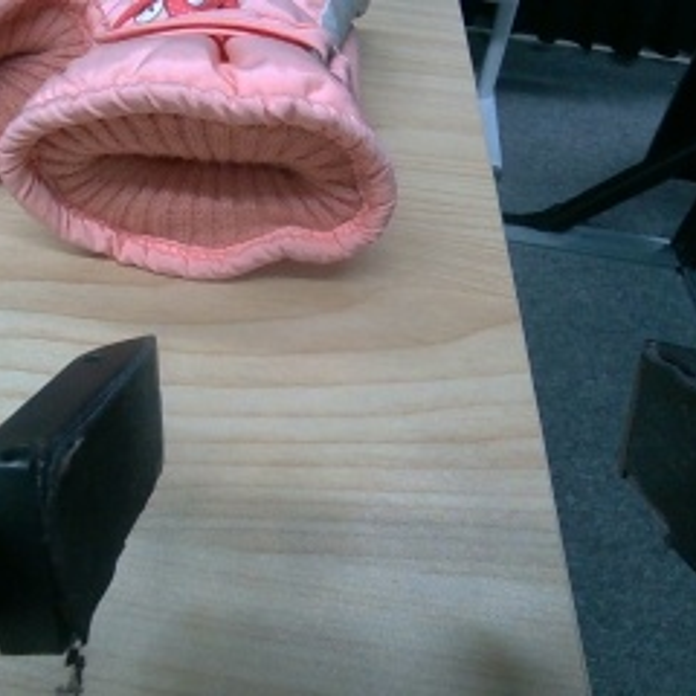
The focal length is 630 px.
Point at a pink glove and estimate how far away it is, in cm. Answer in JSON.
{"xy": [195, 163], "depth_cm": 16.4}
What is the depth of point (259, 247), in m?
0.170
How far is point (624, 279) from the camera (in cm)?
120.6
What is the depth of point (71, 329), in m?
0.161
